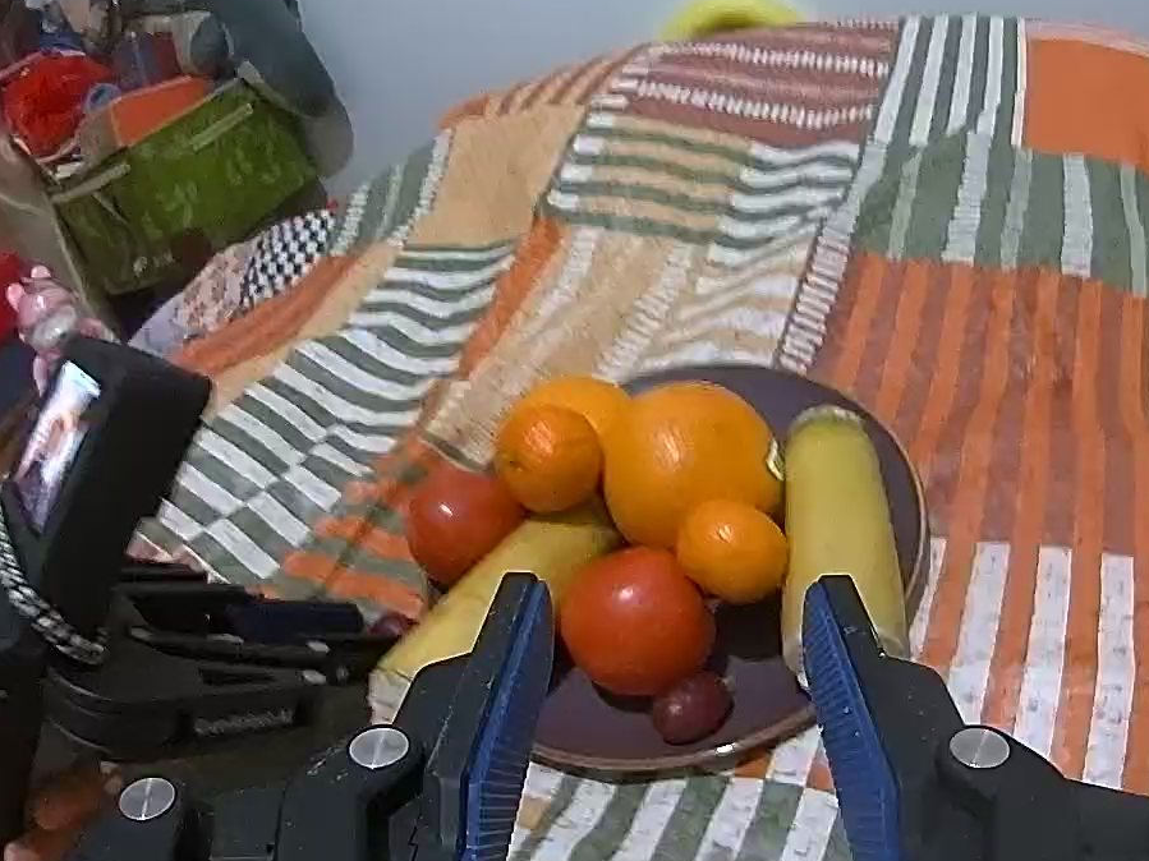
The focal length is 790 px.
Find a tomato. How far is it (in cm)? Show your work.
Pixel: (633, 620)
Opposite edges: (596, 559), (671, 684)
Size in pixels = sqrt((671 - 596)^2 + (684 - 559)^2) = 146 px
Actual size ≈ 4.7 cm
Distance from the camera = focal length * actual size / size in pixels = 790 * 4.7 / 146 = 25.4 cm
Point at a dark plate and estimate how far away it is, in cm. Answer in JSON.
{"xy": [591, 730], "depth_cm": 24.5}
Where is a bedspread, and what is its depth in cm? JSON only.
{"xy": [1010, 233], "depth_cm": 39.9}
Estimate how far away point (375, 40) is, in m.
1.410
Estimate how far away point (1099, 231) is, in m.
0.383
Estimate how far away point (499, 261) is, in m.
0.499
